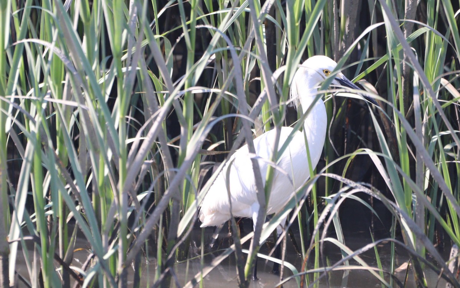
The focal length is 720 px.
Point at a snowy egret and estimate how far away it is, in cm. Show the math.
Pixel: (286, 160)
Edges: (218, 225), (339, 72)
Span in pixels = √((339 - 218)² + (225 - 72)²) = 195 px
True span ≈ 32.0 cm
Distance = focal length · true span / span in pixels = 720 · 32.0 / 195 = 118.2 cm
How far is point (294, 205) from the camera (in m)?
0.818
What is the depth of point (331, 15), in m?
1.192
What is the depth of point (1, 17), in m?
0.782
